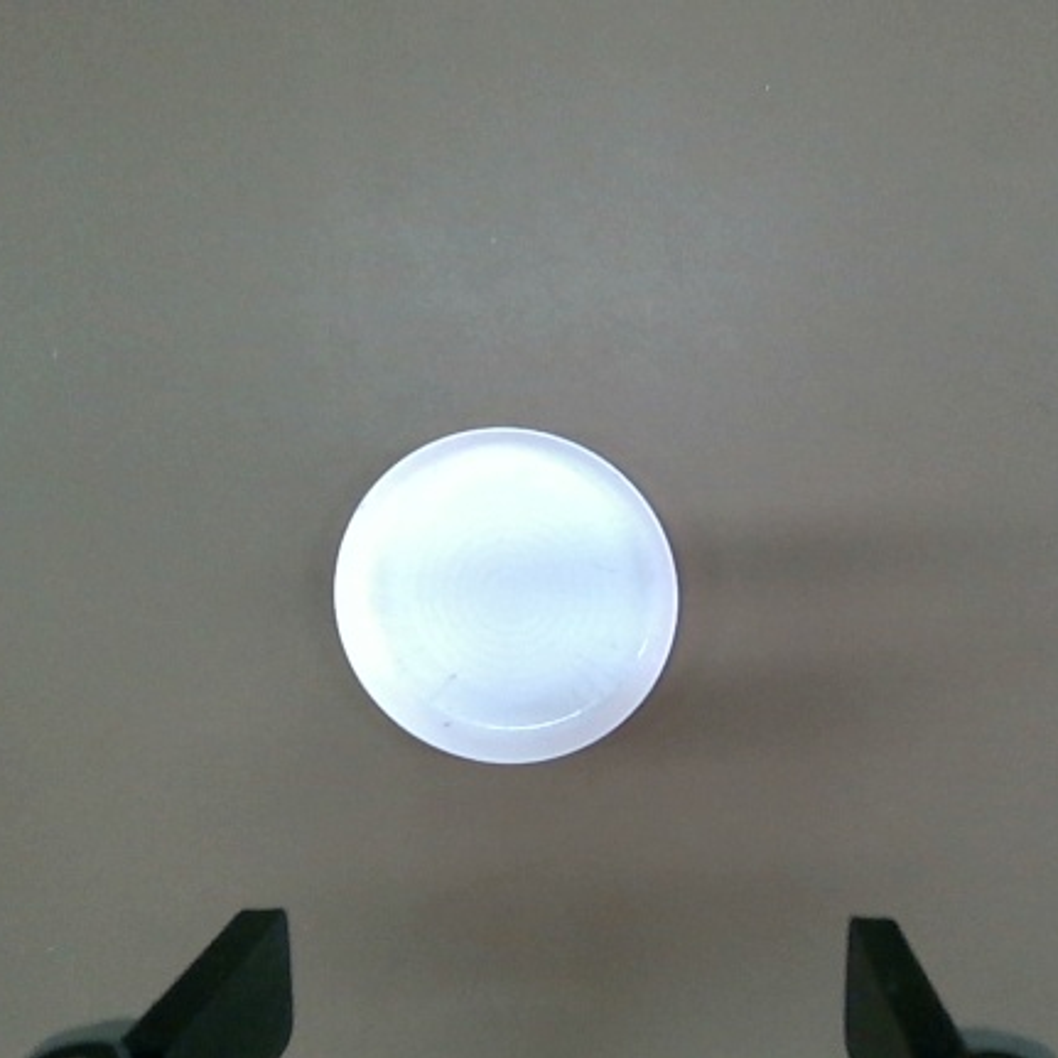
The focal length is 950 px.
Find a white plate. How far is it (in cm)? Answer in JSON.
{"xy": [504, 578], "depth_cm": 52.2}
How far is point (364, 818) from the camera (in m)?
0.55
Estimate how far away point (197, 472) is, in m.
0.51
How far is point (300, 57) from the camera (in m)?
0.48
